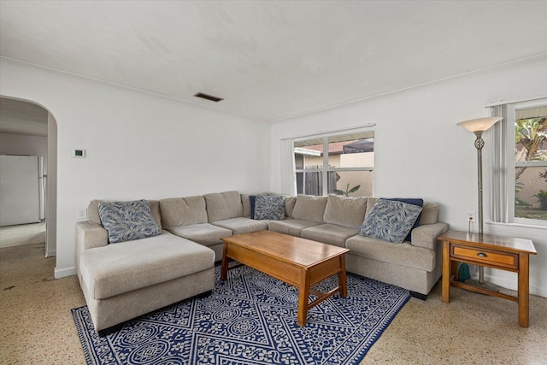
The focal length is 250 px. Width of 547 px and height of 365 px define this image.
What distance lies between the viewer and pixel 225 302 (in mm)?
2328

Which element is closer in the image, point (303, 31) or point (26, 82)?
point (303, 31)

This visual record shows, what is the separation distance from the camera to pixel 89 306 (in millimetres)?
1932

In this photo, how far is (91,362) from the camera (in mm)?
1561

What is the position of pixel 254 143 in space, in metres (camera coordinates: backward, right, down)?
(-4.94, -0.38, -0.78)

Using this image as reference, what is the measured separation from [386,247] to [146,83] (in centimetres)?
341

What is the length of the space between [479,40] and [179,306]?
3.46 meters

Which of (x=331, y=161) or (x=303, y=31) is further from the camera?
(x=331, y=161)

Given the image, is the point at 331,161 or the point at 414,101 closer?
the point at 414,101

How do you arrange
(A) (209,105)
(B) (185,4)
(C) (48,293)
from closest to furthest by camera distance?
(B) (185,4)
(C) (48,293)
(A) (209,105)

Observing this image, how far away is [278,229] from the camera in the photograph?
12.1 ft

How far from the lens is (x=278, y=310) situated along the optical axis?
2.18 metres

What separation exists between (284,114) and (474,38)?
9.66 ft

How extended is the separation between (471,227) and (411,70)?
1.87 metres

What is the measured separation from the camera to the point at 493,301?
235cm

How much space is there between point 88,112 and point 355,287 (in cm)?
368

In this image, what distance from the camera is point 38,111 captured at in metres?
4.16

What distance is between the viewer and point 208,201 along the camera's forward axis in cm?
395

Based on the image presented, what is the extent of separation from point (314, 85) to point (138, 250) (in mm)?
2706

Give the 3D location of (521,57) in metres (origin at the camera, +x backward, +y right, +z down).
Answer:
(-2.40, 2.38, -1.20)

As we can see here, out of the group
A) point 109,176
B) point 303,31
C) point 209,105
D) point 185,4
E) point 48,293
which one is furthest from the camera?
point 209,105

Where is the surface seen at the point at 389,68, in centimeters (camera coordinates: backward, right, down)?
(-267, 124, -121)

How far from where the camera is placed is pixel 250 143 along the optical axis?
16.0 ft
